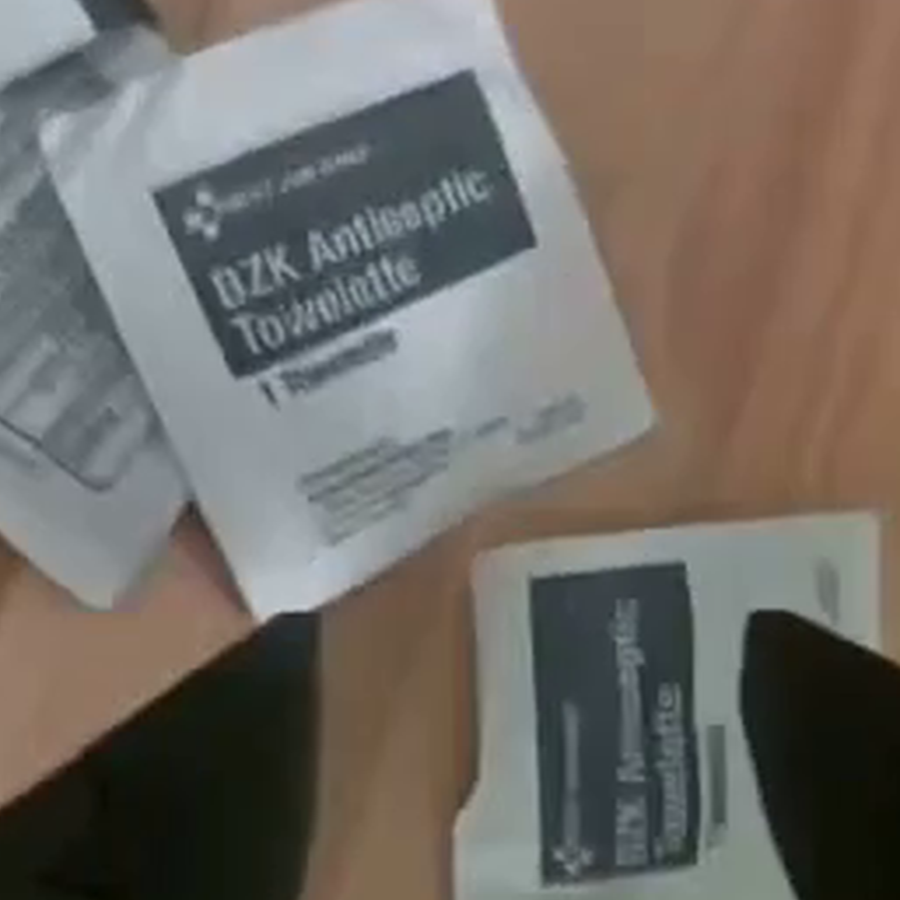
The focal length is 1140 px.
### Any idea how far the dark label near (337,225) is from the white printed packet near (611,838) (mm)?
78 mm

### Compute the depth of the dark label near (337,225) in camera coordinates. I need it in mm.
121 mm

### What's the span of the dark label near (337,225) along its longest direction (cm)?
3.7 cm

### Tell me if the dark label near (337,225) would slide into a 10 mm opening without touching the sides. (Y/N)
N

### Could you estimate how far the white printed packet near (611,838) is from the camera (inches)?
5.3 in

